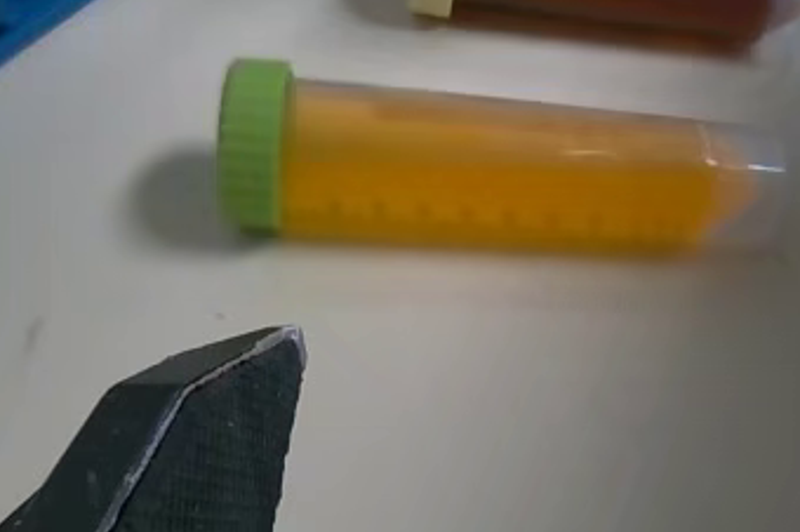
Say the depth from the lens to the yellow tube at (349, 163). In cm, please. 18.4 cm
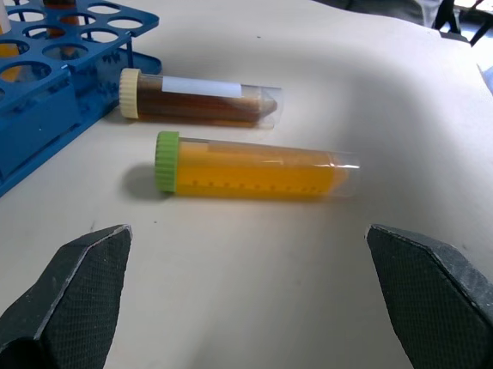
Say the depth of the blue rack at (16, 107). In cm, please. 18.6 cm
